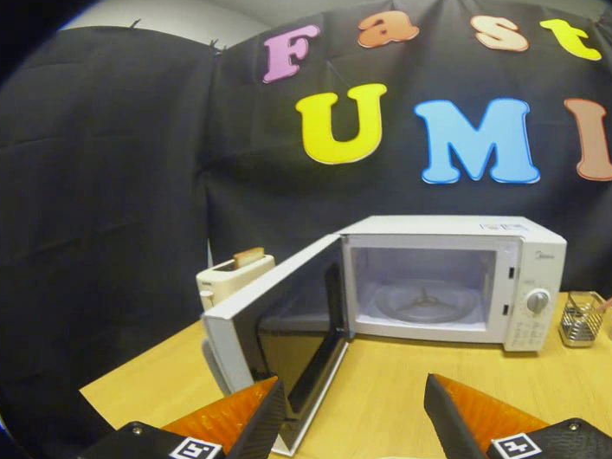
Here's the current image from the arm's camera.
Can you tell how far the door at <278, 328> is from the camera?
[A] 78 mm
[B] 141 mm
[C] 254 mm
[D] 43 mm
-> C
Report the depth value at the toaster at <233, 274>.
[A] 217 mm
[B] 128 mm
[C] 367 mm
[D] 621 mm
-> D
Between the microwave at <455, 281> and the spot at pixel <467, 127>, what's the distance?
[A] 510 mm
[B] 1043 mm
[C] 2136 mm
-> A
